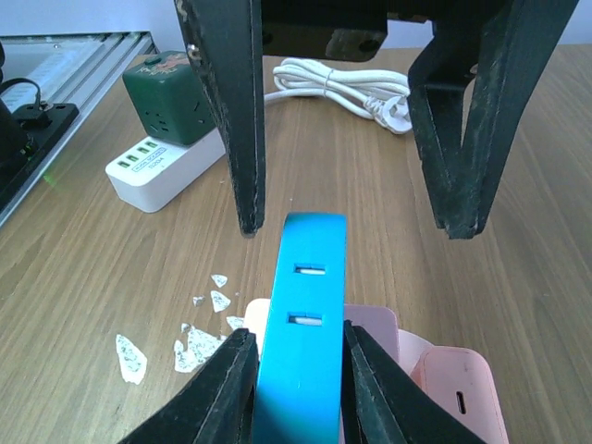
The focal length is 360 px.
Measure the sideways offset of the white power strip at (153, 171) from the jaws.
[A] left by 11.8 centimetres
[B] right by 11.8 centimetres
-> [A]
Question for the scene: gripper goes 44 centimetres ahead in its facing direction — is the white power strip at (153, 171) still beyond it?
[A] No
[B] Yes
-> [A]
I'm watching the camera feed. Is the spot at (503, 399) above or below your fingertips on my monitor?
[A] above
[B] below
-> [B]
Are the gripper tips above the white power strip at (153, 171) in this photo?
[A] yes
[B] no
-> [B]
